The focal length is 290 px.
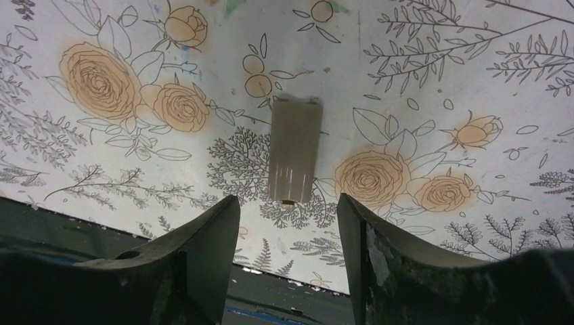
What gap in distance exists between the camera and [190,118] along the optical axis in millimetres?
150

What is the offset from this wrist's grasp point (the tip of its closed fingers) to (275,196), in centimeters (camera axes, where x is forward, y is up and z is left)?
(1.8, 0.1, 0.7)

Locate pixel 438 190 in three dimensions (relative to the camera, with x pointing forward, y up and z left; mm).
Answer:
(159, -14, -81)

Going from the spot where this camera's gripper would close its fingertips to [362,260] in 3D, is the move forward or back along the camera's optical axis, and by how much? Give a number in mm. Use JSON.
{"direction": "back", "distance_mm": 49}

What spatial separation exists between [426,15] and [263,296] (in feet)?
0.730

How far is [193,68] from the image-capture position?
135mm

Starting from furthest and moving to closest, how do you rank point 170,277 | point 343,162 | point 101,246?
point 101,246, point 343,162, point 170,277

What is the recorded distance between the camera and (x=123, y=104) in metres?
0.150

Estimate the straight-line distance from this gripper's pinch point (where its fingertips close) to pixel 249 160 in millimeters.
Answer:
33

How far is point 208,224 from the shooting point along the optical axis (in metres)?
0.101

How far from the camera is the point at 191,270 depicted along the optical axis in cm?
7.9

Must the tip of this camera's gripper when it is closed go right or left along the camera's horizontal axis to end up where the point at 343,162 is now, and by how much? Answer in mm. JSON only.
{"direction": "right", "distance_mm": 29}

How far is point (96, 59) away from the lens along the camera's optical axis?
137 mm

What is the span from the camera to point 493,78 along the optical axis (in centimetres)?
12.2

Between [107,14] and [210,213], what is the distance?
3.82 inches

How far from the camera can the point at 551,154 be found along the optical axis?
0.139 metres

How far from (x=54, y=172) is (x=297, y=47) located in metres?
0.174

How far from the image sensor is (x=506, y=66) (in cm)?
11.9

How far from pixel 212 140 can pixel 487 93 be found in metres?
0.132

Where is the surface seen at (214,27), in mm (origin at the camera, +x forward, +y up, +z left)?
(123, 59, 32)

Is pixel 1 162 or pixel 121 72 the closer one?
pixel 121 72

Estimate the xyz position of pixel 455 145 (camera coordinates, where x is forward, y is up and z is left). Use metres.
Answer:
(0.142, 0.010, -0.081)

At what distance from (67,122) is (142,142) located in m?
0.043

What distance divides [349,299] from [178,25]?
217 mm

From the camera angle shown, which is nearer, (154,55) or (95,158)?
(154,55)

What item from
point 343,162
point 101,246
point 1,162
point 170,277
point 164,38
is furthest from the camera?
point 101,246

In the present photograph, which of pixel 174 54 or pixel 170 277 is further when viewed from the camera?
pixel 174 54
